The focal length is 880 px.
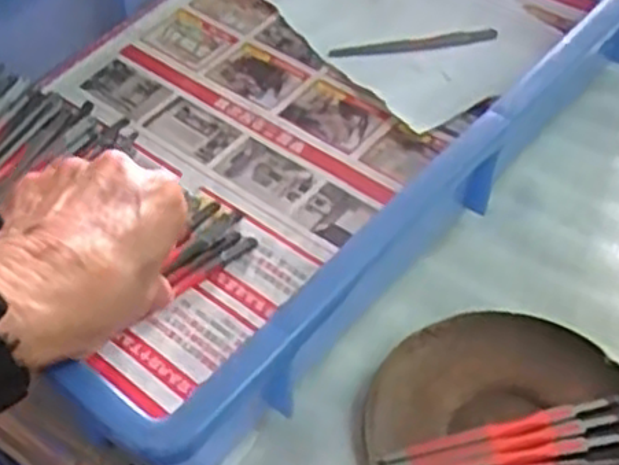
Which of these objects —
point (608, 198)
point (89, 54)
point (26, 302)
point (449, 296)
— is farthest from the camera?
point (89, 54)

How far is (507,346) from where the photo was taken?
407 millimetres

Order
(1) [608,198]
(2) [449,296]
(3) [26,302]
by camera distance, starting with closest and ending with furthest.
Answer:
(3) [26,302] < (2) [449,296] < (1) [608,198]

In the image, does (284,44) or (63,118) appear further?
(284,44)

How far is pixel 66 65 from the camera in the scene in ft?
1.738

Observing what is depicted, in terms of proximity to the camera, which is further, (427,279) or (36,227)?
(427,279)

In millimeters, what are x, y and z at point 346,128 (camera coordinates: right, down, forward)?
(21, -59, 501)

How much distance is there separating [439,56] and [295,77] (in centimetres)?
8.8

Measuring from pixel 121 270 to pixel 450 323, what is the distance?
163 mm

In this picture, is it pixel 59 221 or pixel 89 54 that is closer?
pixel 59 221

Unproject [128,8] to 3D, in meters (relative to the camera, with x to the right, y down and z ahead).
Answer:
(-0.117, -0.144, 0.555)

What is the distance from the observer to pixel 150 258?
1.090 feet

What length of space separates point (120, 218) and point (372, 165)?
0.623 ft

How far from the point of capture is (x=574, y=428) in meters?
0.373

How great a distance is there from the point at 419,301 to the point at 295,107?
0.501 ft

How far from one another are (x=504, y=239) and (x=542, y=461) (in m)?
0.122

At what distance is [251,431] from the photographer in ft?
1.254

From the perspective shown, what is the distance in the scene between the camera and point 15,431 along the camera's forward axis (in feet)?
1.276

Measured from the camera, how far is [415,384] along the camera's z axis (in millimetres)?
391

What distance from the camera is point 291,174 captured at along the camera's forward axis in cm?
48.0

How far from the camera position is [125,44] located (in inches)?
21.88

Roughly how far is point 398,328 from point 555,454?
0.280 ft

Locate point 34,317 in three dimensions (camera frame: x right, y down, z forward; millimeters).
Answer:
(-92, 29, 289)
